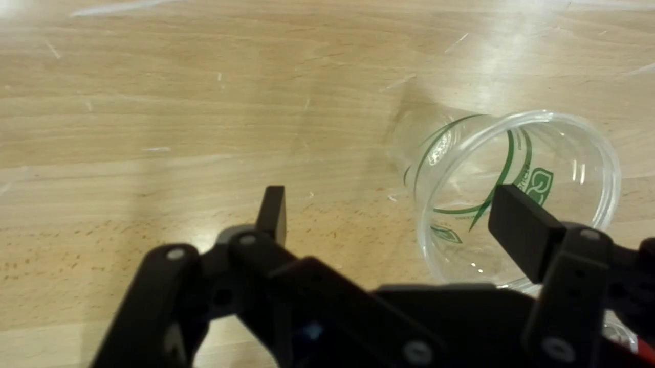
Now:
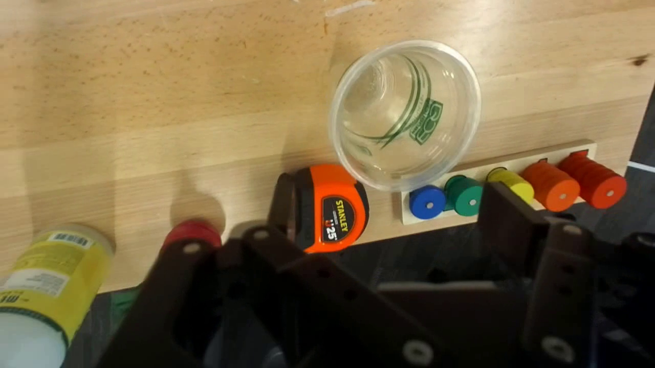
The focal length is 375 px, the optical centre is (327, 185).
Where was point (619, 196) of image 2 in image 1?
out of view
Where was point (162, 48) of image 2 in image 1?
hidden
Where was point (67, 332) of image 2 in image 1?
out of view
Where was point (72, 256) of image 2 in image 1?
out of view
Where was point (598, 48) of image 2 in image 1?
out of view
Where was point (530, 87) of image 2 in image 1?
hidden
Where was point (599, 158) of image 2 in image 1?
out of view
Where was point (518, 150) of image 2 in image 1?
hidden
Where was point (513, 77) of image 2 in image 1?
hidden
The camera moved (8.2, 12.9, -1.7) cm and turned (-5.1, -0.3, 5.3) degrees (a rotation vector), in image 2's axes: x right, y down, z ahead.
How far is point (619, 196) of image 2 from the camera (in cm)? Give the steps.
Match in image 1: out of view, so can't triangulate
Estimated depth ≈ 40.6 cm
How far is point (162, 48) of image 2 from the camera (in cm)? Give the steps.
Match in image 1: hidden, so can't triangulate
Estimated depth ≈ 29.8 cm
